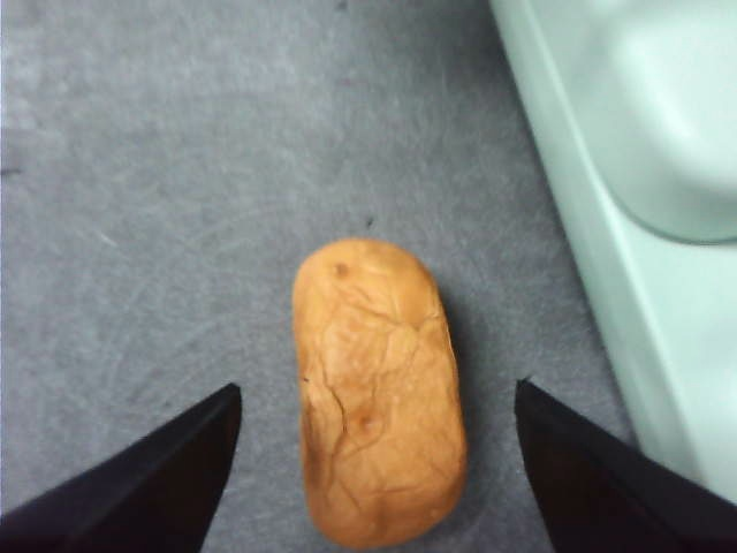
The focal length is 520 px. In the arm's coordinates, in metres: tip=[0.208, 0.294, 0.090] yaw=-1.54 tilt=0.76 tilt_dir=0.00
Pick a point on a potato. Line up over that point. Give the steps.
Potato: at (378, 391)
Spot straight below the gripper: (377, 411)
Gap right in the picture ≈ 0.000 m
Gap up in the picture ≈ 0.005 m
Picture right, in the arm's axes = (cos(yaw), sin(yaw)) = (cos(-1.54), sin(-1.54)) = (0.031, -1.000)
Picture up, in the arm's axes = (-sin(yaw), cos(yaw)) = (1.000, 0.031)
Move = gap right × picture right + gap up × picture up = 0.000 × (0.031, -1.000) + 0.005 × (1.000, 0.031) = (0.005, 0.000) m
New position = tip + move = (0.208, 0.294) + (0.005, 0.000) = (0.213, 0.294) m
Distance to move = √(0.005² + 0.000²) = 0.005 m
Lined up before the move (within 0.02 m)? 0.005 < 0.02, so yes
